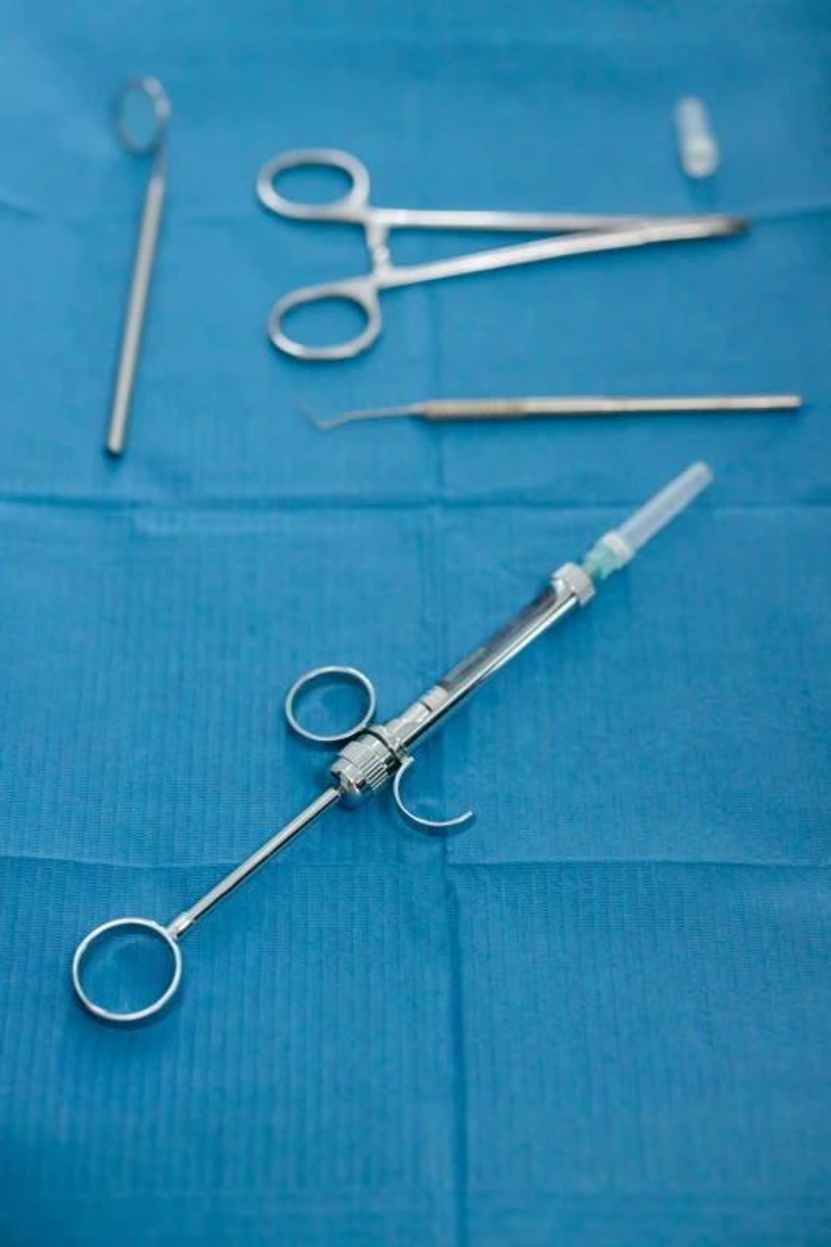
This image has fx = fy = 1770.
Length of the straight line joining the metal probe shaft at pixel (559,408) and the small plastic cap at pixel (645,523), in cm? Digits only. 4.9
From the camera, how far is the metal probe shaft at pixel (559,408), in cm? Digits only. 54.9
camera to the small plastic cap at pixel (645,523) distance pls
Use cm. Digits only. 52.8
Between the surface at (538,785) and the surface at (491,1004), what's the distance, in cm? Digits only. 6.4
